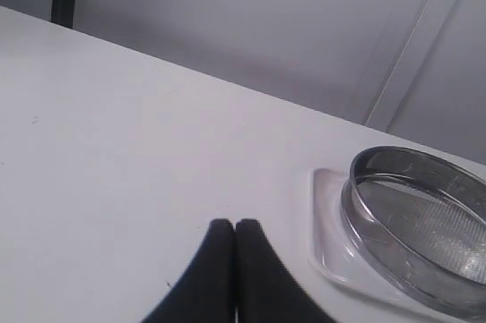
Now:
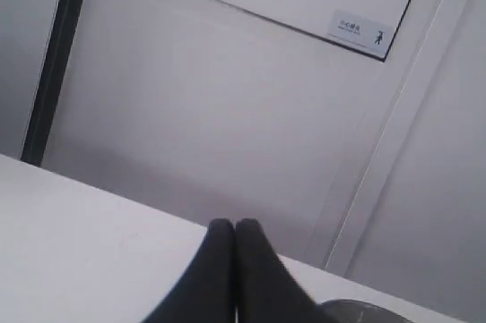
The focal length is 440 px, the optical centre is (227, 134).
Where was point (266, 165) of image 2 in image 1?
[305, 24]
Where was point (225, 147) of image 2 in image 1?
[260, 7]
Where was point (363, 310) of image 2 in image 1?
[409, 158]
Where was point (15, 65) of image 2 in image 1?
out of view
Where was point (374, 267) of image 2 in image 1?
[415, 127]
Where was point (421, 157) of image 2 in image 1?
[480, 5]
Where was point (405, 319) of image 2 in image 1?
[454, 165]
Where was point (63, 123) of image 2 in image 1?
out of view
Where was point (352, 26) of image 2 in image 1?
out of view
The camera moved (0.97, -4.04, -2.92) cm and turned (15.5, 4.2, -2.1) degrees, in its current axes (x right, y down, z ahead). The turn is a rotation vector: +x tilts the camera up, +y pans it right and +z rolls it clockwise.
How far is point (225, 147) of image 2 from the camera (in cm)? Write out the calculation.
Match in image 1: (260, 7)
Lens distortion: small
Corrected for the turn = (260, 7) rotated by (-15.5, -4.2, 2.1) degrees = (229, 130)
Disparity in y = 130 - 147 = -17 px
Pixels from centre = 130 - 134 = -4 px
Depth = (focal length × move down - pixels from centre × move ahead) / disparity = (440 × (-4.04) - (-4) × (-2.92)) / (-17) = (-1777.6 - 11.68) / (-17) = -1789.28 / (-17) = 105.3 cm
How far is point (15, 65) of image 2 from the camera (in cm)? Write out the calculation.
Match in image 1: out of view, so can't triangulate
Depth ≈ 102.4 cm
